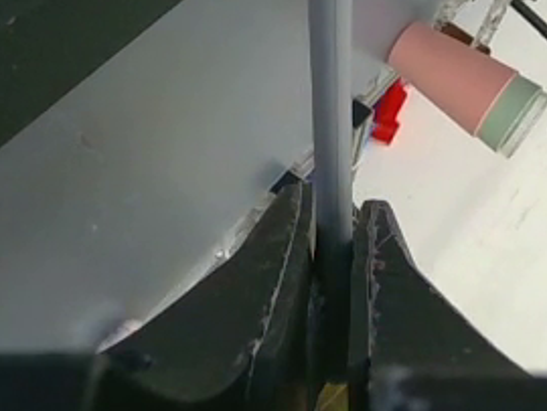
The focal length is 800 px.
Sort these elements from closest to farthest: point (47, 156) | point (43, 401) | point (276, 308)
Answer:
point (43, 401) < point (276, 308) < point (47, 156)

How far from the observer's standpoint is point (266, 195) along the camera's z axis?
81.8 centimetres

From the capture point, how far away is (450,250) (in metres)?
2.427

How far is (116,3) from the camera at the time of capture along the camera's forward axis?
391 millimetres

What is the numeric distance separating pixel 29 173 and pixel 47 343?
7.99 inches

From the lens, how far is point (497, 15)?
897mm

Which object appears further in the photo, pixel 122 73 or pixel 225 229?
pixel 225 229

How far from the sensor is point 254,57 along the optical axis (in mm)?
576

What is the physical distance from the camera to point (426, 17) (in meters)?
0.898

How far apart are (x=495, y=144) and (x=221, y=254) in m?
0.307

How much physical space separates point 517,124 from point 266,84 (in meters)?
0.317

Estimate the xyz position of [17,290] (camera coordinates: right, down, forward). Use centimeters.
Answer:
(-15.2, 4.9, 50.4)

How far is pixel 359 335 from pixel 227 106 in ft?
1.710

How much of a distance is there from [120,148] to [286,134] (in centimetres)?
28.1

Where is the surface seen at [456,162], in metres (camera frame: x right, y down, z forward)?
(0.593, -0.137, 2.534)

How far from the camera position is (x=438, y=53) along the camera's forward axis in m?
0.845

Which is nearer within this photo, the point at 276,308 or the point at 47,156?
the point at 276,308

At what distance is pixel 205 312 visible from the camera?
0.092 m

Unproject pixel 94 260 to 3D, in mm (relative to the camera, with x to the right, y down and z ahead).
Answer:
(-121, 36, 569)

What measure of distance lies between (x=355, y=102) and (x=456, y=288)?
64.36 inches

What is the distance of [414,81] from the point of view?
0.863 m

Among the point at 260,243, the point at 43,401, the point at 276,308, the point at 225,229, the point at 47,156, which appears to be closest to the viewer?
the point at 43,401

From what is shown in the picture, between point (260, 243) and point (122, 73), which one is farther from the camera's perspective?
point (122, 73)
